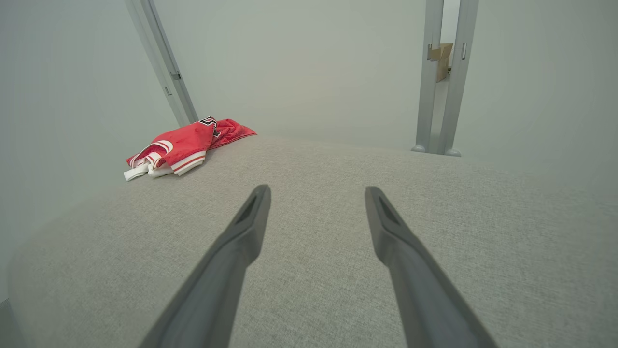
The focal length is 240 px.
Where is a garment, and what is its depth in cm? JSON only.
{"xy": [175, 153], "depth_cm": 43.5}
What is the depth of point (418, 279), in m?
0.066
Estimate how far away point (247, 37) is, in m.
0.779
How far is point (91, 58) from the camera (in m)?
0.718
